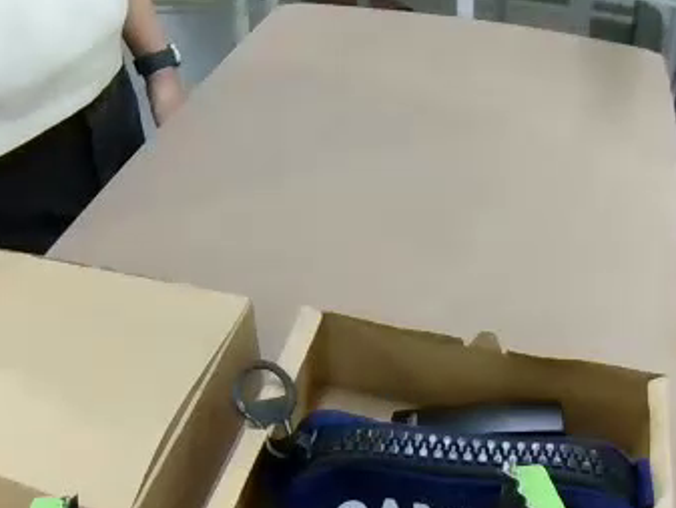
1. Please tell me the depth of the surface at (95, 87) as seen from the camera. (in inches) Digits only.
31.4
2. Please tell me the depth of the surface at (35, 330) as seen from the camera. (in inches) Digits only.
18.4
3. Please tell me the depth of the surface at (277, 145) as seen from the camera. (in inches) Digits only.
33.1
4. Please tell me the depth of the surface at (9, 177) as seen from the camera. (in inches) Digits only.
29.1
